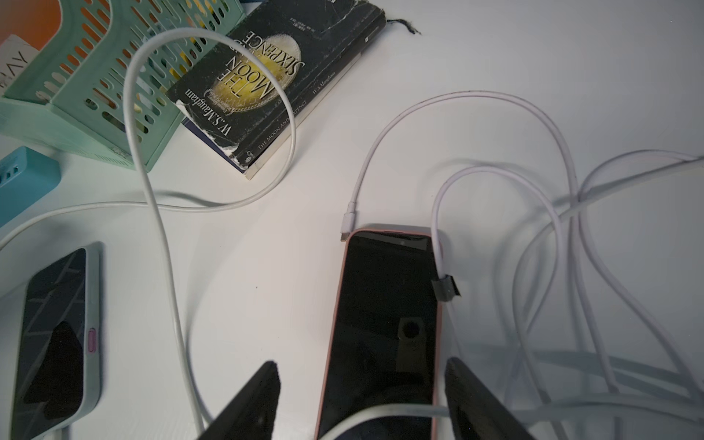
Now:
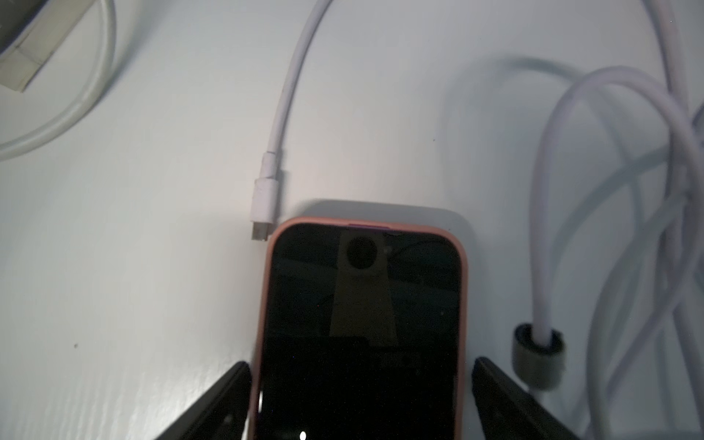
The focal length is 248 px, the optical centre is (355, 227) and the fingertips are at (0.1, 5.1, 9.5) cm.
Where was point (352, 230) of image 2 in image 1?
[385, 234]
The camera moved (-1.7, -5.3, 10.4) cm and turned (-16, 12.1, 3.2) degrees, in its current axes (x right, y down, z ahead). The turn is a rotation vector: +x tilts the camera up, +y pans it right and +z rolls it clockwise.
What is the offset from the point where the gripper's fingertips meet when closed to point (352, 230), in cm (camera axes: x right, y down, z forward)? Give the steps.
Match in image 1: (385, 234)
Lens distortion: small
Without the rotation = (385, 234) rotated by (16, -12.1, -3.2) degrees = (331, 163)
Disparity in y = 163 - 230 = -67 px
Pixels from centre = 163 - 227 = -64 px
Depth = (focal length × move down - pixels from centre × move ahead) / disparity = (248 × (-5.3) - (-64) × 10.4) / (-67) = (-1314.4 - (-665.6)) / (-67) = -648.8 / (-67) = 9.7 cm
Right of the camera = (x - centre x) × depth / focal length = (352 - 355) × 9.7 / 248 = -0.1 cm
Down from the camera = (y - centre y) × depth / focal length = (230 - 227) × 9.7 / 248 = 0.1 cm
From the fingertips = (right, down, depth) - fingertips = (-0.1, 0.1, 9.7) - (0.1, 5.1, 9.5) = (-0.2, -5.0, 0.2) cm
Would closing now pinch that exact spot? no
